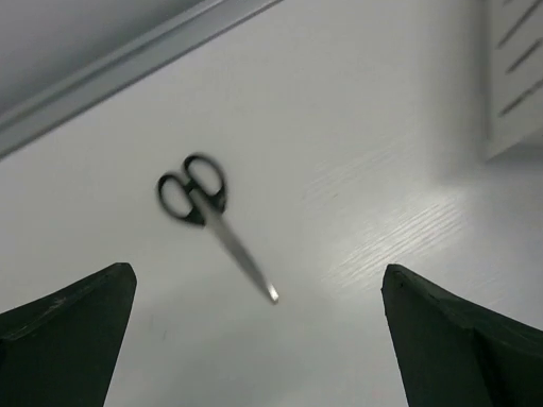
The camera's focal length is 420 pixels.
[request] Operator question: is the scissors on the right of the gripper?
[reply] No
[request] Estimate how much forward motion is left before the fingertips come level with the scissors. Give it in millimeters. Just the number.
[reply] 175
